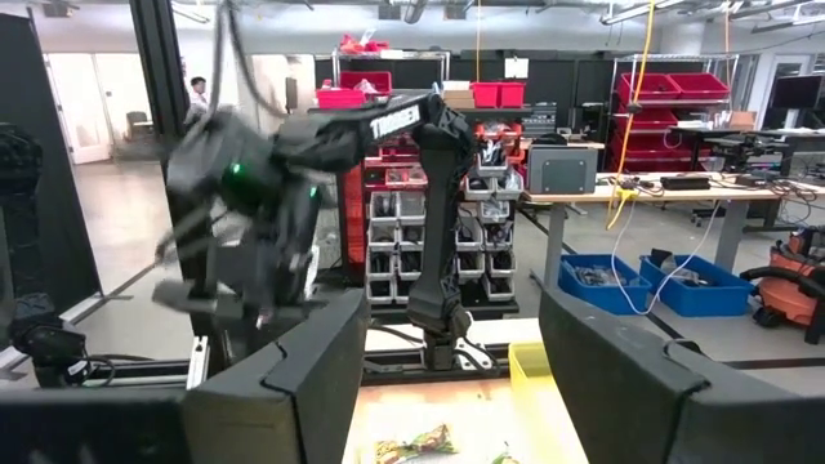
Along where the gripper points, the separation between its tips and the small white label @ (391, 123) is 0.394m.
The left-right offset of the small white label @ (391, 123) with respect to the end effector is 0.038m left.
